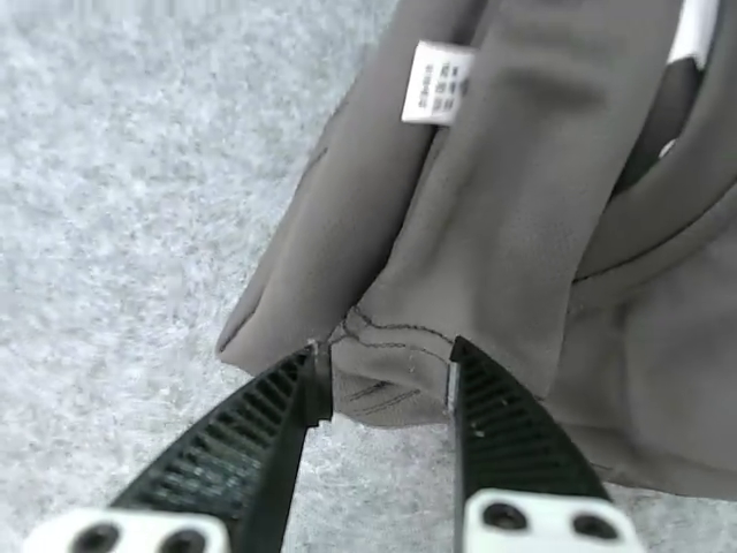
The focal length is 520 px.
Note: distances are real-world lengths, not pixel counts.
The distance of the spot at (456, 159) from the spot at (622, 396) is about 3 inches.
Relative to the camera, the white care label seen at (438, 84) sits at a depth of 4 inches.
The distance from the camera to the spot at (200, 202) is 5 inches.
The z-distance from the camera to the spot at (271, 78) is 5 inches.
